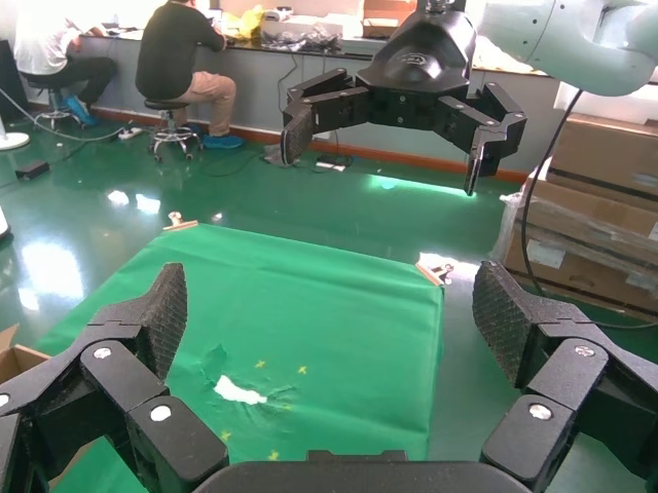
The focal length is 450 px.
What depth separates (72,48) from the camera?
352.7 cm

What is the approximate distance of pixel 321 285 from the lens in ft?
2.683

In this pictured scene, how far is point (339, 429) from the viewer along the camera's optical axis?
563mm

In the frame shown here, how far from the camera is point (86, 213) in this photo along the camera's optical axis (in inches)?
106.17

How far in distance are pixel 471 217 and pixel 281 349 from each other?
95.95 inches

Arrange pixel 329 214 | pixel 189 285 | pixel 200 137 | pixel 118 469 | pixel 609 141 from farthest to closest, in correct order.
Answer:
pixel 200 137
pixel 329 214
pixel 609 141
pixel 189 285
pixel 118 469

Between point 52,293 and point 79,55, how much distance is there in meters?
2.542

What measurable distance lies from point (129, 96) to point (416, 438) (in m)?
4.213

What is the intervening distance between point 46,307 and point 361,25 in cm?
264.4

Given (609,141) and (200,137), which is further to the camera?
(200,137)

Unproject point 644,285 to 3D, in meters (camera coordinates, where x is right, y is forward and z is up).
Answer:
(1.317, 1.936, -0.162)

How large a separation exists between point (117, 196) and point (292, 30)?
1705 mm

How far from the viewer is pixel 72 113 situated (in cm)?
394.3

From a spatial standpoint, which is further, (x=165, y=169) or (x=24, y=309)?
(x=165, y=169)

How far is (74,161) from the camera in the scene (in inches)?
130.05

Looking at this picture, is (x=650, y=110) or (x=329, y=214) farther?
(x=329, y=214)

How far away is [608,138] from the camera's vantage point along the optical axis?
5.686 ft

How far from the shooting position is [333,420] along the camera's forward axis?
574mm

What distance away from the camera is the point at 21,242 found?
2382 millimetres

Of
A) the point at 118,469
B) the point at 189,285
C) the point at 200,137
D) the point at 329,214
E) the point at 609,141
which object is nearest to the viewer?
the point at 118,469

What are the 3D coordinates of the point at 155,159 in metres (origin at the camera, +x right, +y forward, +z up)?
(-1.348, 3.405, 0.676)

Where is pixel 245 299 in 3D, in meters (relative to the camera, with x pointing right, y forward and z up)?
(-0.146, 0.769, -0.092)

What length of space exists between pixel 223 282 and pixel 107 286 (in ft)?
0.662
